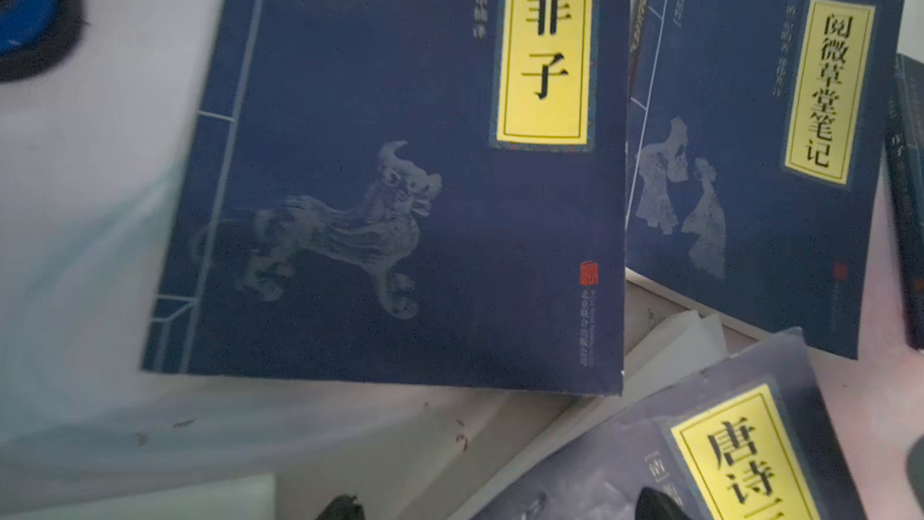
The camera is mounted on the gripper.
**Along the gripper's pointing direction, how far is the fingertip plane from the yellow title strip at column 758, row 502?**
0.018 meters

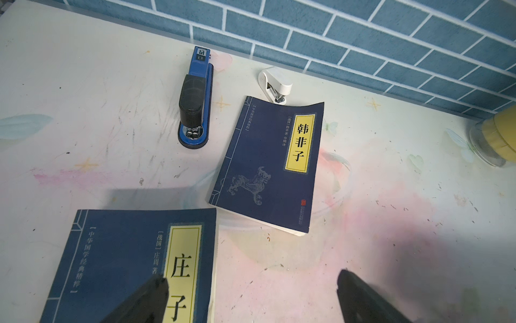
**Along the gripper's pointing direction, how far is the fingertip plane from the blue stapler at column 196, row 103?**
0.162 meters

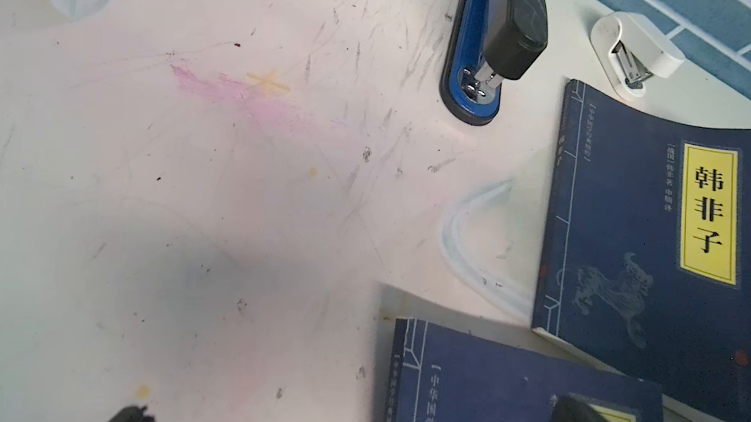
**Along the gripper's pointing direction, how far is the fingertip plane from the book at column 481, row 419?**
0.052 meters

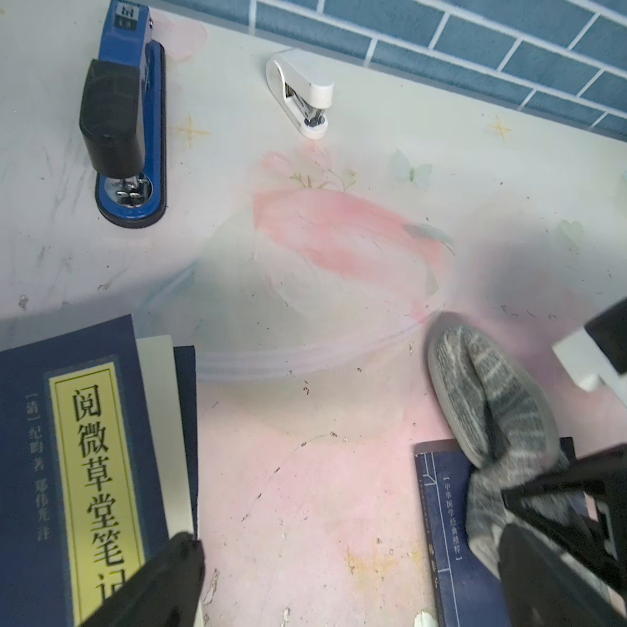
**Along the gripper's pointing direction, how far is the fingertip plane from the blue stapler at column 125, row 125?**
0.159 meters

